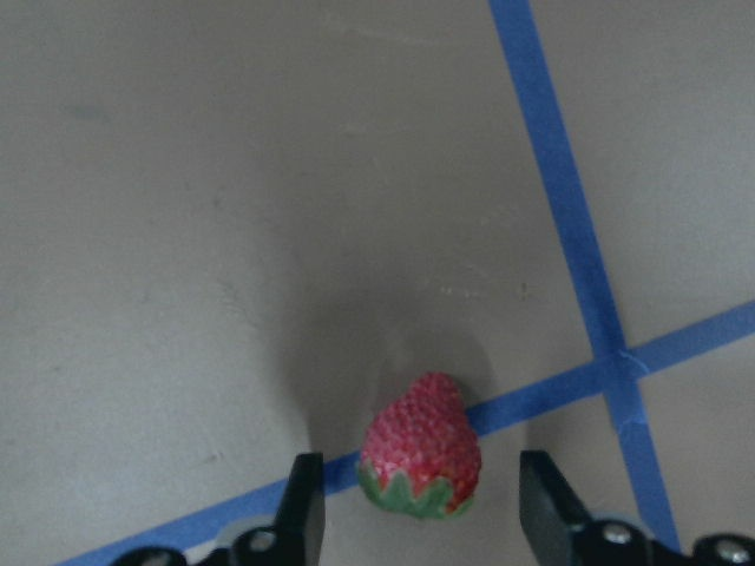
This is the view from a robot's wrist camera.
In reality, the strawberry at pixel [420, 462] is 0.029 meters wide.
